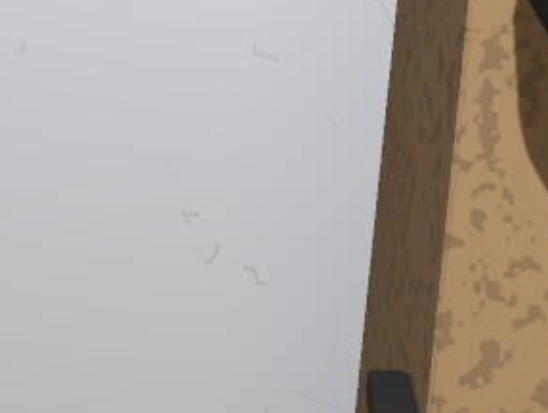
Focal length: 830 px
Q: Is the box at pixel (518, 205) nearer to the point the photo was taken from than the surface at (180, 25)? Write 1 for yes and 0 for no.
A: 1
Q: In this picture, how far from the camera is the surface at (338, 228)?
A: 0.217 m.
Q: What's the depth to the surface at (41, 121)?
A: 0.215 m.
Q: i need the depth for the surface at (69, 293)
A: 0.219 m.
